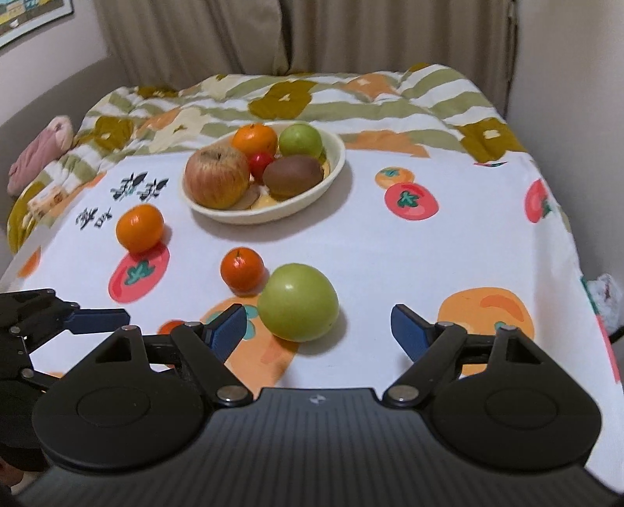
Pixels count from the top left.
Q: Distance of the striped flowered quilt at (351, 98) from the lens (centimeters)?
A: The striped flowered quilt at (351, 98) has a depth from the camera of 83.1cm.
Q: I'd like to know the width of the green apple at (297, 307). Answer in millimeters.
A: The green apple at (297, 307) is approximately 53mm in width.
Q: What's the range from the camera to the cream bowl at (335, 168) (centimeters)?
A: Looking through the camera, the cream bowl at (335, 168) is about 29.4cm away.
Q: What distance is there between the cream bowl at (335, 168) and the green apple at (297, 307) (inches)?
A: The distance from the cream bowl at (335, 168) to the green apple at (297, 307) is 6.6in.
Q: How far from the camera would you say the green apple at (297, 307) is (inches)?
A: The green apple at (297, 307) sits 7.1in from the camera.
